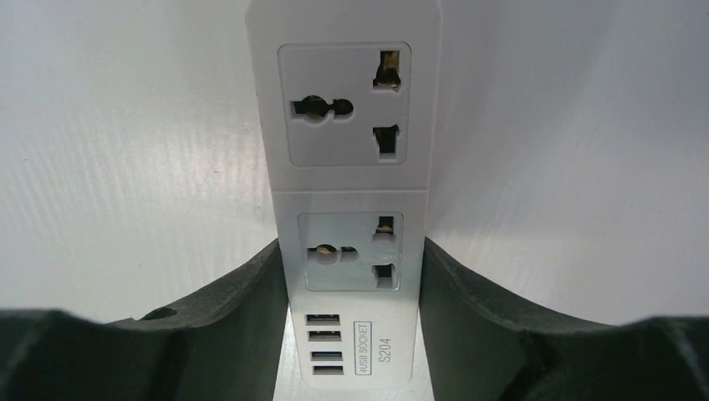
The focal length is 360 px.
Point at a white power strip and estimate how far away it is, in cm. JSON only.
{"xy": [345, 52], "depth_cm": 8.8}
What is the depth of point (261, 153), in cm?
14.0
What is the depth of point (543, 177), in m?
0.141
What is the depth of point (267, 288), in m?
0.108
